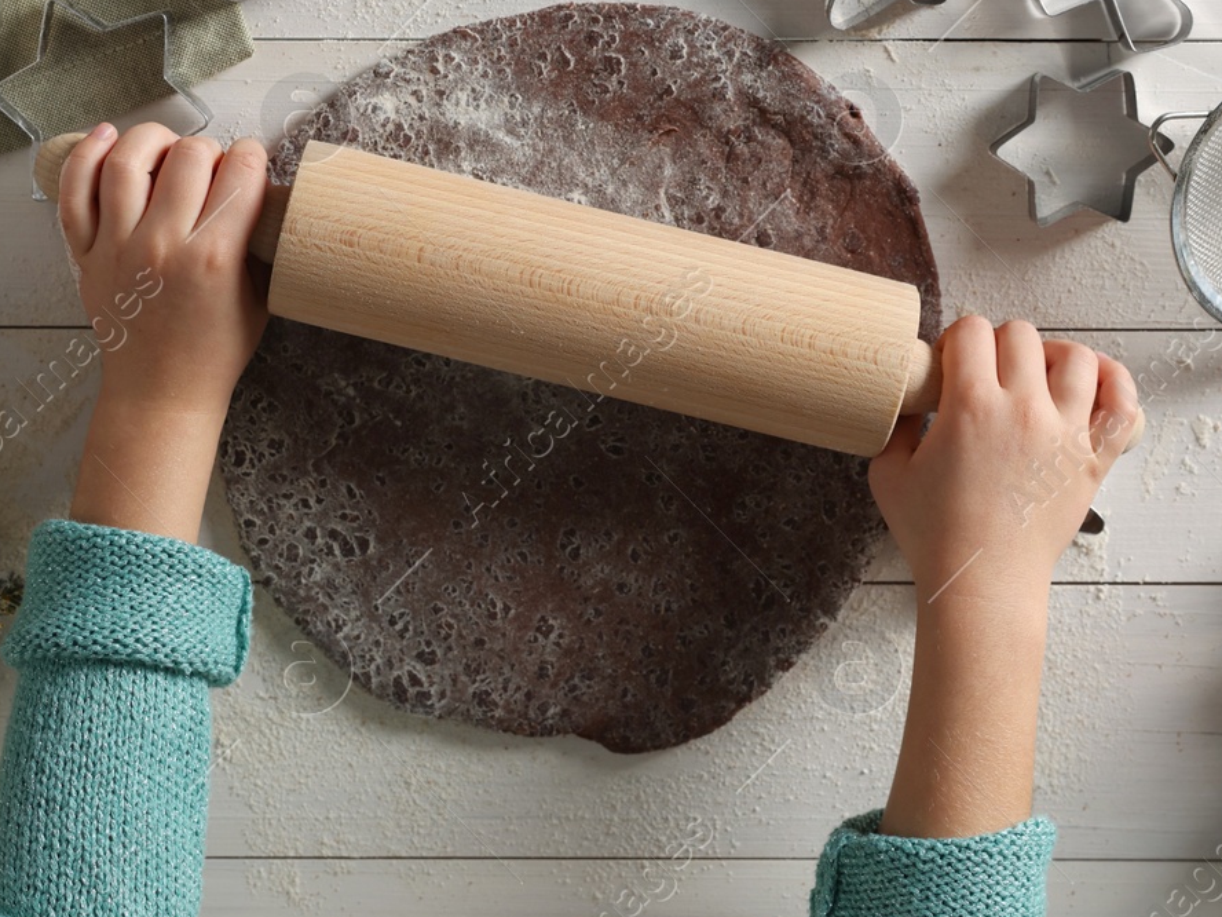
Give the 3D distance separating the spot at pixel column 541, row 142 and the rolling pin located at column 588, row 302. [millimeters]
121
Tell me the distance from the camera to the rolling pin. [millimeters]
608
Estimate the camera's range to the spot at pixel column 95, row 764. [millimeters]
622
Guess how far the spot at pixel column 840, row 786 is from the lens. [millimeters]
724
Need depth of the spot at pixel column 541, row 142 from the camera. [millimeters]
705
The spot at pixel column 1184, row 413 — depth? [millimeters]
723
